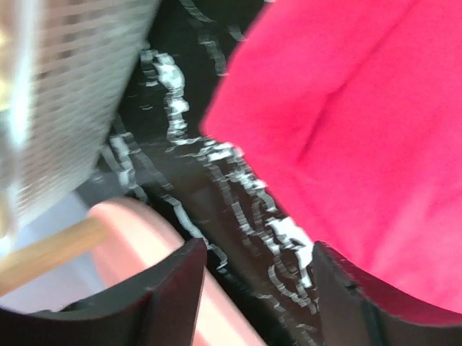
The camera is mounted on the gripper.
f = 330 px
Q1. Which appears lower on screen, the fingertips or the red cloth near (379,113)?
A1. the fingertips

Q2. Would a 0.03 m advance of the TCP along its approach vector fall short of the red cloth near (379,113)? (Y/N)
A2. Y

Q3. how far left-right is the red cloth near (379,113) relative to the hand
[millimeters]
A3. 61 mm to the right

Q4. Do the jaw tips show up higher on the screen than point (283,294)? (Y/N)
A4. Y

